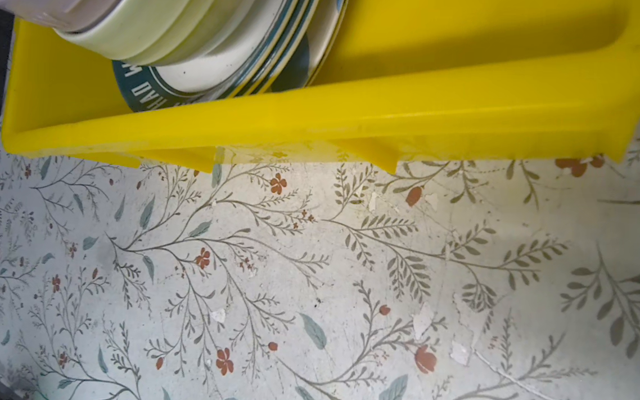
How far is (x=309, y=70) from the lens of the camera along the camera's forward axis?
0.228 metres

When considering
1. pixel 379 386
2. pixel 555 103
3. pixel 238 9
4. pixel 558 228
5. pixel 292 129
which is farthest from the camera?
pixel 238 9

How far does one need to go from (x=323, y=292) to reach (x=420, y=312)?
64 mm

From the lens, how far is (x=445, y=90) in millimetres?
93

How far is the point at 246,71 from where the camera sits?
0.712 feet

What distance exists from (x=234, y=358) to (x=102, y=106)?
207mm

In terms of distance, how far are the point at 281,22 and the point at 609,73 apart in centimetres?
16.6

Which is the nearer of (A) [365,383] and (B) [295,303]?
(A) [365,383]

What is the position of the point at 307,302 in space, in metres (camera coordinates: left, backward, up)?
(0.006, -0.235, -0.060)

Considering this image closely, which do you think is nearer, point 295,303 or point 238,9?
point 238,9

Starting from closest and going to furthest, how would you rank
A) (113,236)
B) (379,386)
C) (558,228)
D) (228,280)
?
(558,228) → (379,386) → (228,280) → (113,236)

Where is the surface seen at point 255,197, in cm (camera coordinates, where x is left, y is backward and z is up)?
(4.3, -27.7, 0.1)

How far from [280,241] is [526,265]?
6.06 inches

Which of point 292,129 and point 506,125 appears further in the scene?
point 292,129

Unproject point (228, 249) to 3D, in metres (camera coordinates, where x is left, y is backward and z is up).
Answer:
(0.063, -0.287, -0.035)

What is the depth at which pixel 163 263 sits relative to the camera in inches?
13.18

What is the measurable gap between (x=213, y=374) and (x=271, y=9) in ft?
0.749

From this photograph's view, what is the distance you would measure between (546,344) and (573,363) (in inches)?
0.49

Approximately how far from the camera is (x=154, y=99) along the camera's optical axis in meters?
0.283

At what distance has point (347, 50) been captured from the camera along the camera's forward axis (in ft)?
0.772

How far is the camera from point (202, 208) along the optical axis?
31.3 centimetres

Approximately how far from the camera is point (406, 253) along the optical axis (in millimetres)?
197

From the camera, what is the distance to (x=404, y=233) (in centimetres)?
20.0
